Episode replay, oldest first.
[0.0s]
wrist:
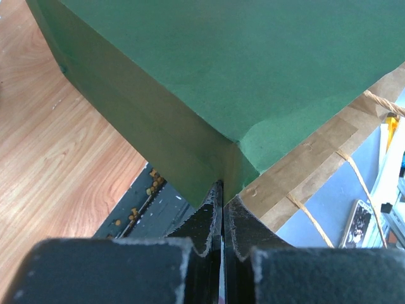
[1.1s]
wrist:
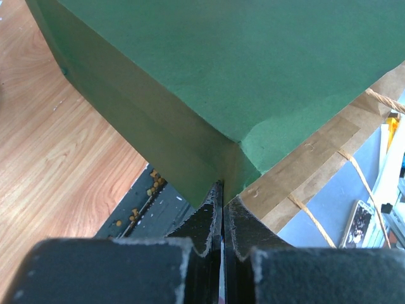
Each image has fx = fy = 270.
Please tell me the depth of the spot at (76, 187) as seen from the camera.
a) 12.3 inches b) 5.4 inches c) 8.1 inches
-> a
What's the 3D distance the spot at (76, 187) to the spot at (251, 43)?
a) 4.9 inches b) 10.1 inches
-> b
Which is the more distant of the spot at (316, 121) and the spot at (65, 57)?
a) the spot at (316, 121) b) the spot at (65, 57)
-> b
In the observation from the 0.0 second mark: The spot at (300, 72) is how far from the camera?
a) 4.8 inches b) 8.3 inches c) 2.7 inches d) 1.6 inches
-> a
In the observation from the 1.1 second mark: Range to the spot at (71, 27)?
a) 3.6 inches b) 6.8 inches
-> b
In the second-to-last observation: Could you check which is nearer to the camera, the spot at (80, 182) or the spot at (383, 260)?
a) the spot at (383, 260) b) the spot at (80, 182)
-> a
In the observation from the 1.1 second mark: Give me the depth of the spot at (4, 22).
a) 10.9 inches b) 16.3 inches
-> a
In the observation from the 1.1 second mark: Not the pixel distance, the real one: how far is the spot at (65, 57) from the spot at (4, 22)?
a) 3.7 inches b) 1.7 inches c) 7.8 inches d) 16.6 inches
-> a
